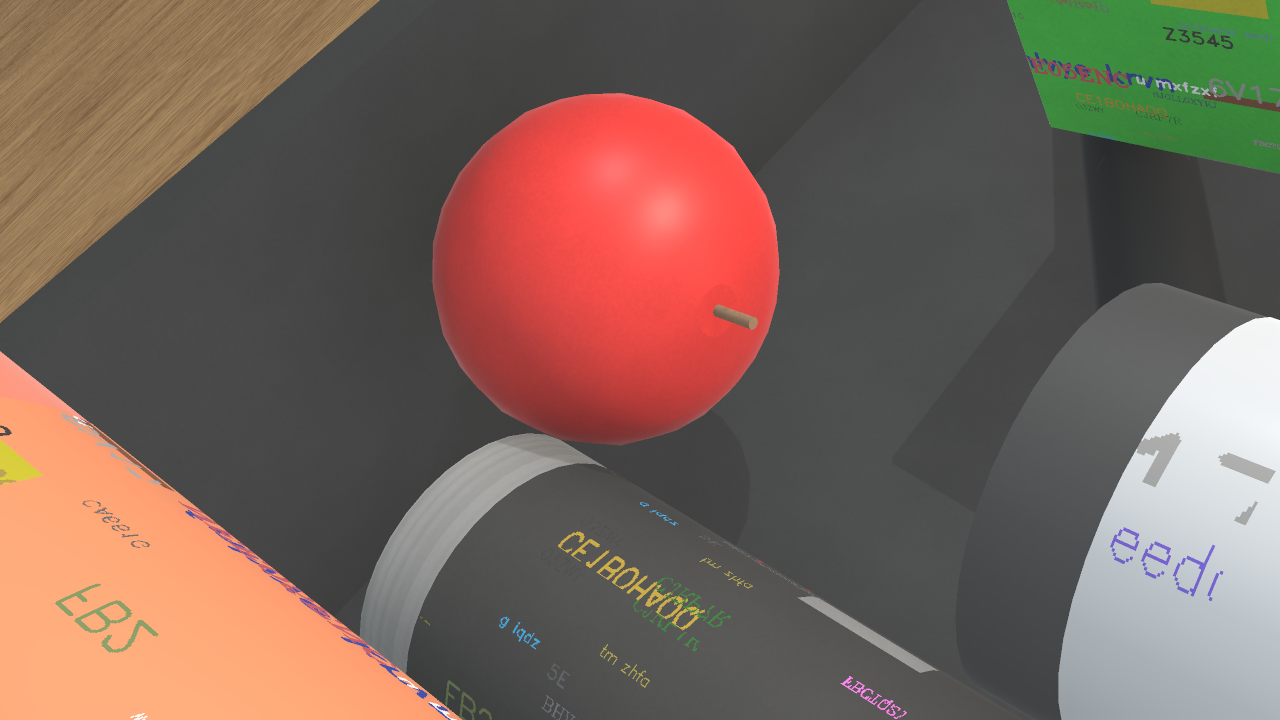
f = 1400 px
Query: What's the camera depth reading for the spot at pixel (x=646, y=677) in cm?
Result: Approximately 24.2 centimeters.
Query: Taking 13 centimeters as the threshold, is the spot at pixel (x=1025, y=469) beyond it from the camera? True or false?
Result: True.
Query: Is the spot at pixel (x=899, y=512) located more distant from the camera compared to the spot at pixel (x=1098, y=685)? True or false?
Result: True.
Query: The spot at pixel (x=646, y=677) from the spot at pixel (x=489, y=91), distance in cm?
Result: Approximately 14.3 centimeters.
